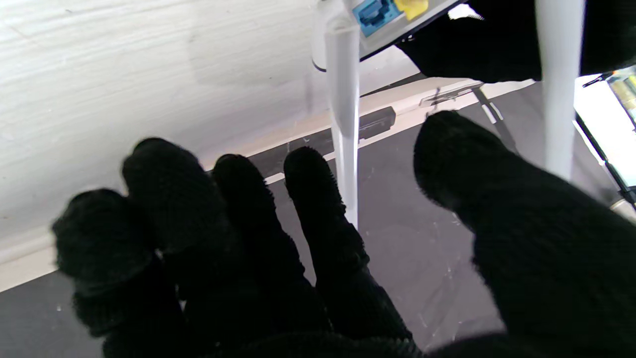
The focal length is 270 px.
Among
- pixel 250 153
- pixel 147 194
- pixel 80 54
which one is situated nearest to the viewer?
pixel 147 194

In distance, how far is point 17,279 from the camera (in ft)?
1.257

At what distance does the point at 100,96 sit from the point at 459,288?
62.9 centimetres

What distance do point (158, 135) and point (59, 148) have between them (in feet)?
0.276

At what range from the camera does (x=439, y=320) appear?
0.512 m

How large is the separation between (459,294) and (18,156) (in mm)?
663

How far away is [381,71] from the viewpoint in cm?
47.5

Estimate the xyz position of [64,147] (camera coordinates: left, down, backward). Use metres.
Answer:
(0.213, -0.027, -0.229)

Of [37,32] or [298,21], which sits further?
[298,21]

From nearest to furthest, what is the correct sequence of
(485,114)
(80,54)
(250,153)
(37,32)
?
(37,32) → (80,54) → (250,153) → (485,114)

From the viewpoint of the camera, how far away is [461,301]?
1.752 feet

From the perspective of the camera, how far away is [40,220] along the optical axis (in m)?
0.342

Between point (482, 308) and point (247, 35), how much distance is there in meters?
0.633

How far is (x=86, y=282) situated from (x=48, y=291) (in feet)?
1.592

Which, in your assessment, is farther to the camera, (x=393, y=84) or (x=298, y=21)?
(x=393, y=84)

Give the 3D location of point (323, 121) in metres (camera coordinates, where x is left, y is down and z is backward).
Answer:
(-0.018, -0.116, -0.534)

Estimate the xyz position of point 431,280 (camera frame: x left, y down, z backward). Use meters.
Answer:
(-0.229, 0.196, -0.527)

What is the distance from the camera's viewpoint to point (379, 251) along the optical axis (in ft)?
1.685

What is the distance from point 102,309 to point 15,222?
0.385m

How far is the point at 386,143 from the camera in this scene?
1.879 ft

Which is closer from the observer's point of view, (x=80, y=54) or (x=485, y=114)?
(x=80, y=54)

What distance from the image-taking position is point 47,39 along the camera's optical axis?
138 mm

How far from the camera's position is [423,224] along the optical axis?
1.808 feet
